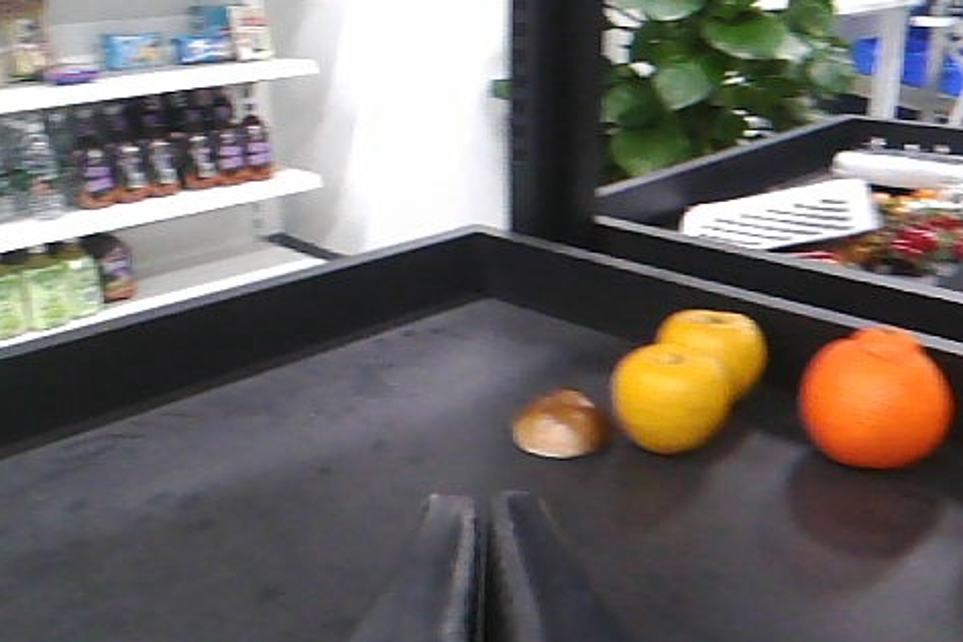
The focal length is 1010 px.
Prompt: How wide does the hand have to open to take the orange at (x=876, y=406)?
Response: Approximately 9.9cm

Prompt: How much distance separates the camera from the orange at (x=876, y=406)?
Response: Approximately 68.4cm

